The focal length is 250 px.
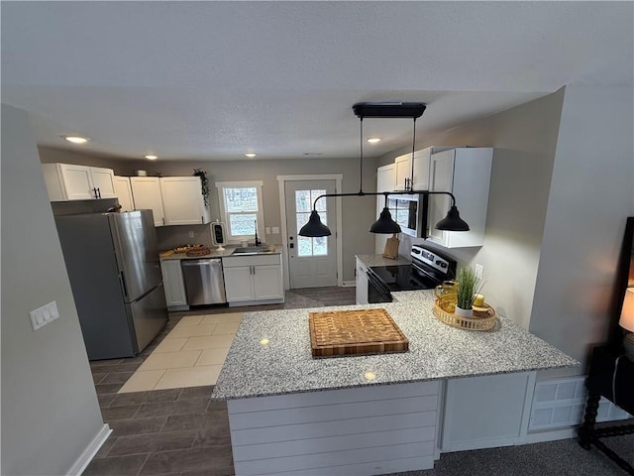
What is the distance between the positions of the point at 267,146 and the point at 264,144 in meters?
0.14

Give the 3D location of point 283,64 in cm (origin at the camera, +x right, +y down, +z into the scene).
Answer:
(-15, -78, 113)

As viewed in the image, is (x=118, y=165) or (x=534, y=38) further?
(x=118, y=165)

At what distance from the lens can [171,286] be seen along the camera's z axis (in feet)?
12.7

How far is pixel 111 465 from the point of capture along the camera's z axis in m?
1.75

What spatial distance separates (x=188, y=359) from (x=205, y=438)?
1.11m

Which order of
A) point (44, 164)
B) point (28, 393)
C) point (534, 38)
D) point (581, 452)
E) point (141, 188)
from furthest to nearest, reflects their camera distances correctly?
point (141, 188) > point (44, 164) > point (581, 452) > point (28, 393) > point (534, 38)

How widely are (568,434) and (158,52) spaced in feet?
11.2

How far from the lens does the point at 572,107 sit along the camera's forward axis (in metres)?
1.38

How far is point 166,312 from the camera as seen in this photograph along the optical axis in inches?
144

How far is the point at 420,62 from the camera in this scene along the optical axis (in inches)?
44.9

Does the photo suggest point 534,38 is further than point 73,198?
No

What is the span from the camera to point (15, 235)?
1.39 meters

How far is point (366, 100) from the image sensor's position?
1.49 metres

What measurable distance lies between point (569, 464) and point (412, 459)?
41.9 inches

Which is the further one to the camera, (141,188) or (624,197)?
(141,188)

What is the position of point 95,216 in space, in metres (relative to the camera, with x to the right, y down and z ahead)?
(-2.25, -0.22, 2.56)

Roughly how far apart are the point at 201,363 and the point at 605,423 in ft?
11.6

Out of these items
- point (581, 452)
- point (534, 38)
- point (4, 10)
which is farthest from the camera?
point (581, 452)

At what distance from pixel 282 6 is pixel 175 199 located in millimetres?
3710

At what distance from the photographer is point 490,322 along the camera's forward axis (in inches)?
64.5

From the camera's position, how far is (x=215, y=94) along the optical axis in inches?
52.4

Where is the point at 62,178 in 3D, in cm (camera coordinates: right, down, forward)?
(-243, -56, 241)
